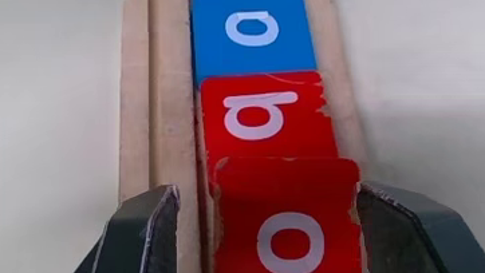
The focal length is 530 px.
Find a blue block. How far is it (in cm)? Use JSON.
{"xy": [251, 28], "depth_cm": 14.0}
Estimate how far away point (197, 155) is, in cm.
13.0
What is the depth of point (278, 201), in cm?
10.6
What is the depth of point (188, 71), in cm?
14.0
